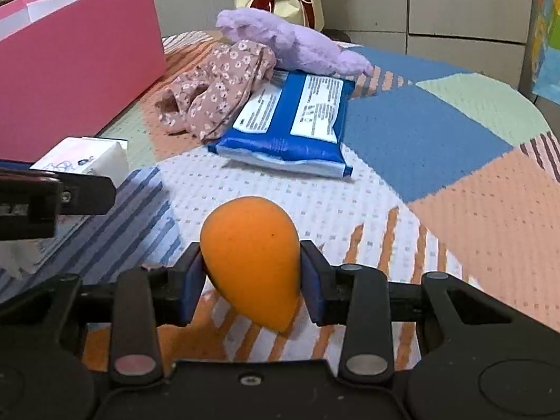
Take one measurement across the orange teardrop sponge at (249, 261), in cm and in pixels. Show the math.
True span ≈ 4.2 cm
Endpoints: (249, 196), (249, 318)
Span in the image = 318 − 196 = 122 px
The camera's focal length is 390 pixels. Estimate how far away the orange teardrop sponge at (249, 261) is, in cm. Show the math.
Depth = focal length × true span ÷ span in the image = 390 × 4.2 ÷ 122 = 13.4 cm
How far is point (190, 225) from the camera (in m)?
0.22
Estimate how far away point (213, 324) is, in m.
0.16
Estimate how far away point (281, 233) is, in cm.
13.0
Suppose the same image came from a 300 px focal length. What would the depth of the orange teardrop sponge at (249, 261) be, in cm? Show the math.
Depth = focal length × true span ÷ span in the image = 300 × 4.2 ÷ 122 = 10.3 cm
